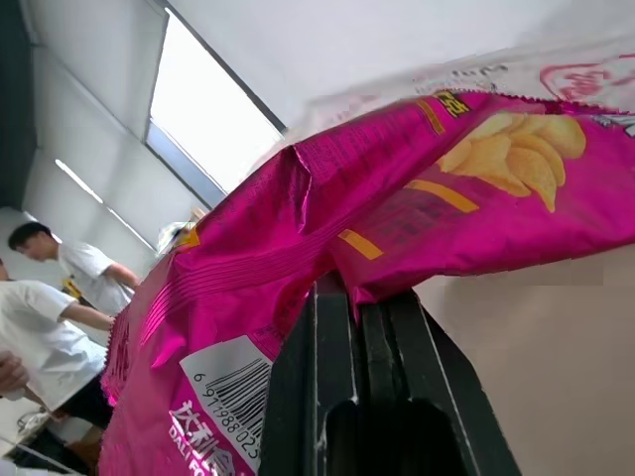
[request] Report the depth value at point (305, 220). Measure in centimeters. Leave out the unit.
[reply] 11.2
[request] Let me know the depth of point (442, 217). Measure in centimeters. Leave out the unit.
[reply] 8.6
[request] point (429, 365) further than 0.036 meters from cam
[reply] Yes
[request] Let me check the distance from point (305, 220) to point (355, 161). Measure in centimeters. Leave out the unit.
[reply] 2.4
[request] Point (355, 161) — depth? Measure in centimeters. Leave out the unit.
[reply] 11.7
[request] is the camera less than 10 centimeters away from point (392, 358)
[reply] Yes
